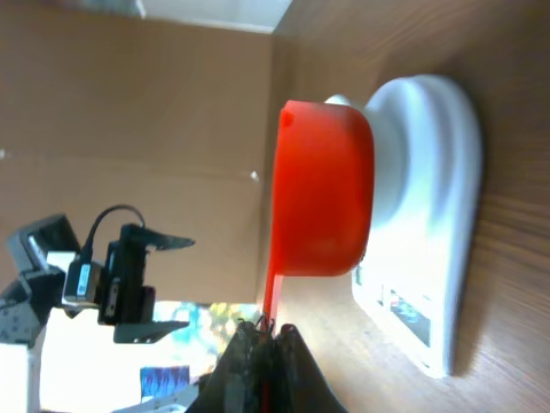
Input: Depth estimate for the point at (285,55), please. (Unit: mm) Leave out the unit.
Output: 907
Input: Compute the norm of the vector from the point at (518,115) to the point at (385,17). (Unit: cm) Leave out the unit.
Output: 23.4
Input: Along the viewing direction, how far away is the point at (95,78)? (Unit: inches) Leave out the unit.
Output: 40.2
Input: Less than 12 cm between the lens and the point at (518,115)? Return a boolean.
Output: false
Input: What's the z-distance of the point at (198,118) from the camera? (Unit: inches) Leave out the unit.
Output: 42.3
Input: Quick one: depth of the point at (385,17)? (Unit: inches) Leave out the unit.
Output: 15.9
